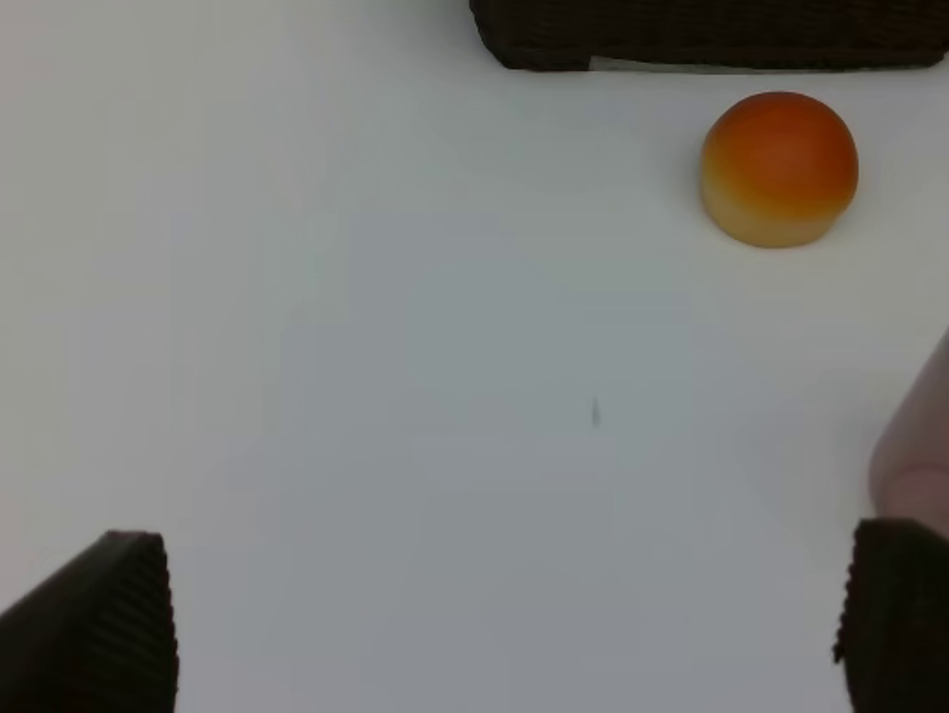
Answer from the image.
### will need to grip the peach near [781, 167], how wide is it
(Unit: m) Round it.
about 0.06 metres

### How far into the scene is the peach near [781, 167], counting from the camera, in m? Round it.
about 0.44 metres

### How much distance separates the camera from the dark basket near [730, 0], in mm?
about 476 millimetres

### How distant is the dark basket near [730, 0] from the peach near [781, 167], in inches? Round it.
about 3 inches

